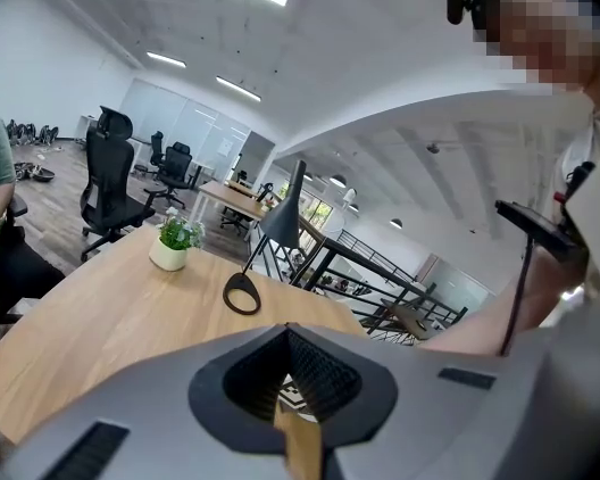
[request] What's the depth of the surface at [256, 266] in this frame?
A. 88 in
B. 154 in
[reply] A
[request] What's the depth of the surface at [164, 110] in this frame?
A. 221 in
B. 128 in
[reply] B
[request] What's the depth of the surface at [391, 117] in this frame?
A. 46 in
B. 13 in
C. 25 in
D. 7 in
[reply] A
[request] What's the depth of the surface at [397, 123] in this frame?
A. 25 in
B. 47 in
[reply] B
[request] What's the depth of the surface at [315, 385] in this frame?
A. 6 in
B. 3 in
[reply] B
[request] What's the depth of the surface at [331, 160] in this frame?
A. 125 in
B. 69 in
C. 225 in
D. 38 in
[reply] C
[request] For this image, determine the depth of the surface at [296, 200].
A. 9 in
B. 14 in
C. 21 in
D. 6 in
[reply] C
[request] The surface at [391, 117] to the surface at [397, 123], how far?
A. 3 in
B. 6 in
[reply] A
